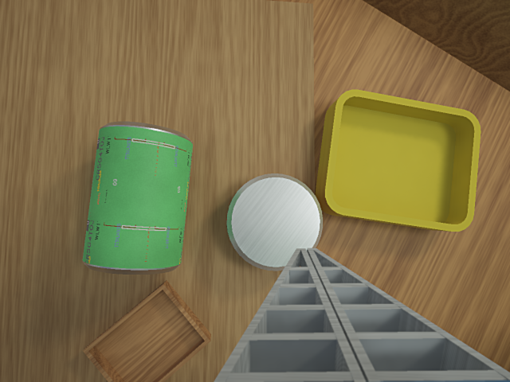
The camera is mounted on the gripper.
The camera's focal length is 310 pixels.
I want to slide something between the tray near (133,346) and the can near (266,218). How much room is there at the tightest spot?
0.067 meters
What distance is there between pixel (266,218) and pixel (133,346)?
0.166 meters
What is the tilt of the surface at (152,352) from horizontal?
0 deg
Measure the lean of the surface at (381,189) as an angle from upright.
90 deg
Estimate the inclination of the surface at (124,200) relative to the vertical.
88 deg
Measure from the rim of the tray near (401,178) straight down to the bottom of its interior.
0.024 meters
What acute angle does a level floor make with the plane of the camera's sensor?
7 deg
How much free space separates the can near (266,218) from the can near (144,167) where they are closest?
0.035 meters
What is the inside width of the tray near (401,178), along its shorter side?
0.105 meters
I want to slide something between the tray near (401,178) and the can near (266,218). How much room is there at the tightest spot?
0.008 meters
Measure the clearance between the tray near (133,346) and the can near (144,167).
0.017 meters
